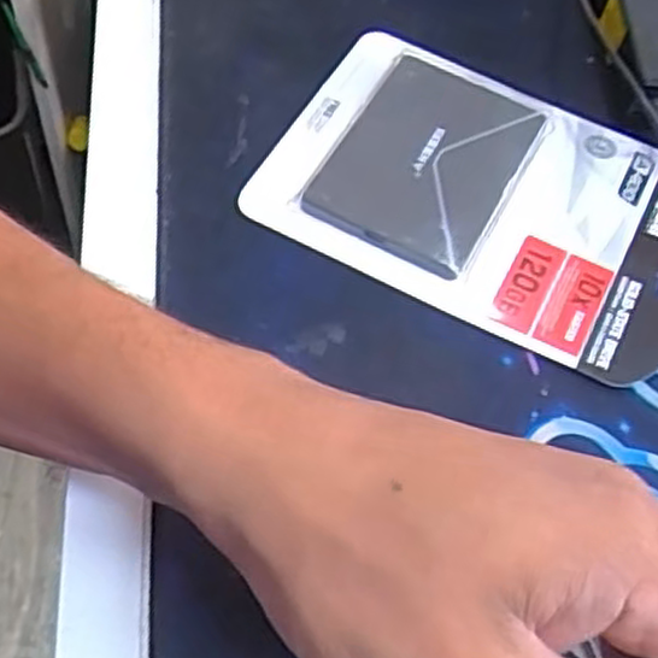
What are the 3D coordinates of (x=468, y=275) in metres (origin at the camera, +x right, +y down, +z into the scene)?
(0.054, -0.021, 0.344)

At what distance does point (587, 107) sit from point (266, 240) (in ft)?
0.540

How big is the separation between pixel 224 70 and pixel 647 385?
0.224m

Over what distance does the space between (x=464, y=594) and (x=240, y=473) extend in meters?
0.054

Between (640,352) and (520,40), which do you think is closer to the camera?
(640,352)

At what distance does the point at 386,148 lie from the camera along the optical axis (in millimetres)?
367

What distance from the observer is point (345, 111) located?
15.07 inches

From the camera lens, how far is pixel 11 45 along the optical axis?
1.180 metres

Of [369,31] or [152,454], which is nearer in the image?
[152,454]

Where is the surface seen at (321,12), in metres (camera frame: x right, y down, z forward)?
(-0.004, -0.148, 0.418)

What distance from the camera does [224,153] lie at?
0.366 m

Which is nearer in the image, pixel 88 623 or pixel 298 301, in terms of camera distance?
pixel 88 623

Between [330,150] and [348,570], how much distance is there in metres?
0.230

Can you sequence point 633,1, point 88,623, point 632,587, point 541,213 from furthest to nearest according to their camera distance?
1. point 633,1
2. point 541,213
3. point 88,623
4. point 632,587

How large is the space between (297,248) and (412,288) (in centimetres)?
4.8

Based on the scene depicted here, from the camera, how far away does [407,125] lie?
374 mm

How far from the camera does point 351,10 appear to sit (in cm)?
42.2

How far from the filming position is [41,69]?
1.220 metres

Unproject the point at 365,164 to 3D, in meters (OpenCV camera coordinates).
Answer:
(0.015, -0.067, 0.363)

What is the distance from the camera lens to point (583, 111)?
399 mm

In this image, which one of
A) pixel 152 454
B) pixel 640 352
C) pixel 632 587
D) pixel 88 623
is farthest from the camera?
pixel 640 352

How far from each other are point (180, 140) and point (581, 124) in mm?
177

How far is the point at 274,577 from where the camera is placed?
0.188 m
